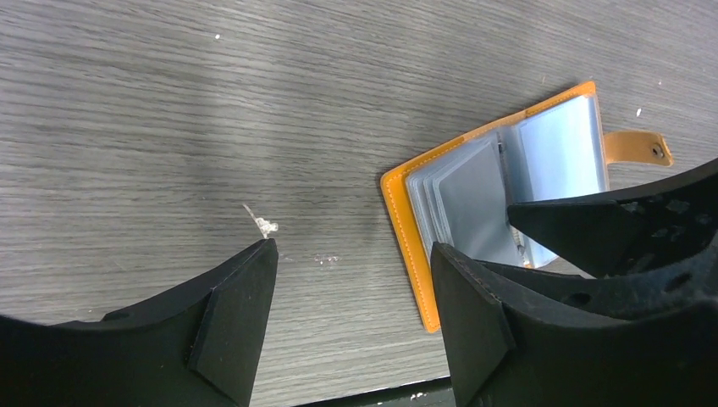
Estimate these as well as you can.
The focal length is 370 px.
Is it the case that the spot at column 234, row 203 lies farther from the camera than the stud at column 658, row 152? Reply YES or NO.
NO

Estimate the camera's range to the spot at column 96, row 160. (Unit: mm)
Around 139 millimetres.

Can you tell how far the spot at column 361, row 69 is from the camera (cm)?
Its depth is about 17.5 centimetres.

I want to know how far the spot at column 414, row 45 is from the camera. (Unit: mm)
Approximately 183 millimetres.

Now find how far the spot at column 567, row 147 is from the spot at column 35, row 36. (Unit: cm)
Roughly 26.0 centimetres in a straight line.

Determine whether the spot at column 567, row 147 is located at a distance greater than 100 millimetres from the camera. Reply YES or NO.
YES

